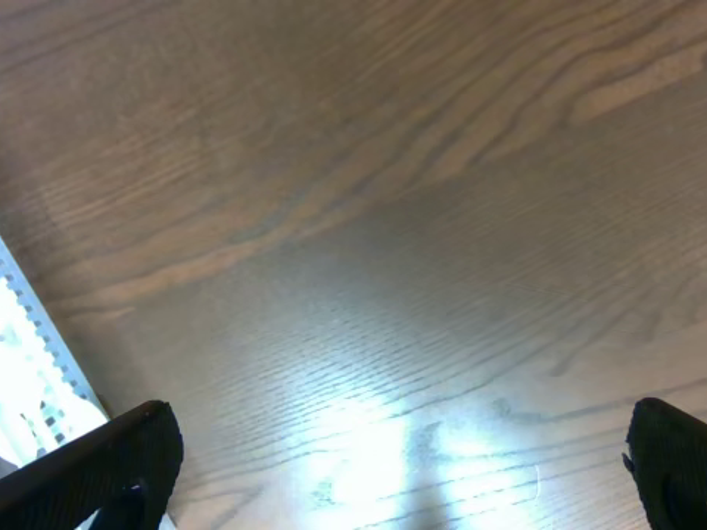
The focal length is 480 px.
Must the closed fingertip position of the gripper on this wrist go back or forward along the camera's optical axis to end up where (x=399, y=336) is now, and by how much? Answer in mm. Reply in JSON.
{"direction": "forward", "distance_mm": 284}

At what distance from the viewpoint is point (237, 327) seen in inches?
15.45

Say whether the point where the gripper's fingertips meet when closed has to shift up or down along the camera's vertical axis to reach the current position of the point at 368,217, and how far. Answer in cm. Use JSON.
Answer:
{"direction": "up", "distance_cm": 7.1}

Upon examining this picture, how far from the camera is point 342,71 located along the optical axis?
347 millimetres

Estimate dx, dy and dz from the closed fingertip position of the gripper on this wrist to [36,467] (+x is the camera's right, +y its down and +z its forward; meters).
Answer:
(-0.052, -0.006, -0.025)

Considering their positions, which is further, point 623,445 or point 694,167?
point 623,445

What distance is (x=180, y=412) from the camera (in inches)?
16.24

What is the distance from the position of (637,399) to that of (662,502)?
0.341m

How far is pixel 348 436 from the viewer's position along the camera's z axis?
15.72 inches

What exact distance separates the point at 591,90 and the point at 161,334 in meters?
0.381

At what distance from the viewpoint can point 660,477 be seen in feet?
0.264

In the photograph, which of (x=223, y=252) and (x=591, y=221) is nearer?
(x=591, y=221)

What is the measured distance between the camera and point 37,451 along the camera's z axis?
410 millimetres

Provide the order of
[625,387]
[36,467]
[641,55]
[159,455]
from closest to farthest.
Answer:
[36,467] → [159,455] → [641,55] → [625,387]

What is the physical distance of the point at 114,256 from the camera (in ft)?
1.291

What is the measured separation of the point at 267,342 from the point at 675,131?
0.348m

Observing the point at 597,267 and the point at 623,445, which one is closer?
the point at 597,267

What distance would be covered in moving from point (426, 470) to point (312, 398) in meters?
0.113

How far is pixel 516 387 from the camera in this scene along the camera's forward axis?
375 mm

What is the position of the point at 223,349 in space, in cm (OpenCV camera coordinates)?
(-10.4, 6.9, 39.7)

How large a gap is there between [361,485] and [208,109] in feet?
1.070

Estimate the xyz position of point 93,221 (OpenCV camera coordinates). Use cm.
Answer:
(-20.2, -3.4, 39.0)

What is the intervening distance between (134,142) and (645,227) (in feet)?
1.285

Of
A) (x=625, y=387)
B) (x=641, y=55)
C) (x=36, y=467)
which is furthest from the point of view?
(x=625, y=387)

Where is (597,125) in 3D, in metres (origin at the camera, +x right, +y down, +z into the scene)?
(0.178, -0.102, 0.333)

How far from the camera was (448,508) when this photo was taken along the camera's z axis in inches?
15.81

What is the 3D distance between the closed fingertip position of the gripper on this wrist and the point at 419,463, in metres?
0.333
